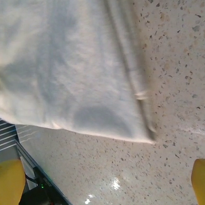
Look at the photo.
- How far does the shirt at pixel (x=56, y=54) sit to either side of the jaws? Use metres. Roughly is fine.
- 0.05 m to the left
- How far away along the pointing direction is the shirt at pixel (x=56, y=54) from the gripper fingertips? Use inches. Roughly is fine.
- 6 in
